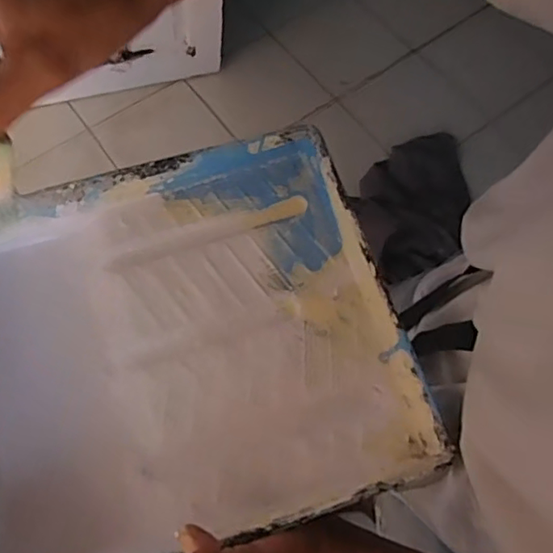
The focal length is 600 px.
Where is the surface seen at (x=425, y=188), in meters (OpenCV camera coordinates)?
(0.407, -0.255, 1.685)

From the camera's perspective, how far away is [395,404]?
494 mm

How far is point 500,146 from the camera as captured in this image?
1707 mm

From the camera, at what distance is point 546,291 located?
332 mm

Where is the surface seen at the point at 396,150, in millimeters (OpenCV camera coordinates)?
(334, -364, 1685)

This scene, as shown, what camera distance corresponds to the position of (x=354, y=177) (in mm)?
1825

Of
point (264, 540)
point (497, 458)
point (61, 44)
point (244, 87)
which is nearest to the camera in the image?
point (61, 44)

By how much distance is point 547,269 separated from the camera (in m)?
0.328

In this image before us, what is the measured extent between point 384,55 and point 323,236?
1564 millimetres

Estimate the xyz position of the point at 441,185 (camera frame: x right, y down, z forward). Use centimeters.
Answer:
(45.7, -26.6, 169.9)

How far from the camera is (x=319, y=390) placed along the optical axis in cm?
49.3

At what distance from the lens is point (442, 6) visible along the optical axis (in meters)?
1.735

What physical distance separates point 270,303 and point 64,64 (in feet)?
0.999

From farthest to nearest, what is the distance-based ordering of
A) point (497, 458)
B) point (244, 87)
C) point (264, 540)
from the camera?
point (244, 87) → point (264, 540) → point (497, 458)

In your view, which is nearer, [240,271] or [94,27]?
[94,27]

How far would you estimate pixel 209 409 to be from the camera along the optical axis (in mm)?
485

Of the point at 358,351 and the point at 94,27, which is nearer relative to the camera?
the point at 94,27

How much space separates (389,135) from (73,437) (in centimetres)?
155.4

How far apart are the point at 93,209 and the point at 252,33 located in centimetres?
140.4

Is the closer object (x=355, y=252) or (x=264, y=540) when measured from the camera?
(x=264, y=540)

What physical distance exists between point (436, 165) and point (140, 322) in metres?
1.371

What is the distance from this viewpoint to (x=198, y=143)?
68.75 inches

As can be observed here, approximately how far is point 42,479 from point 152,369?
0.113m
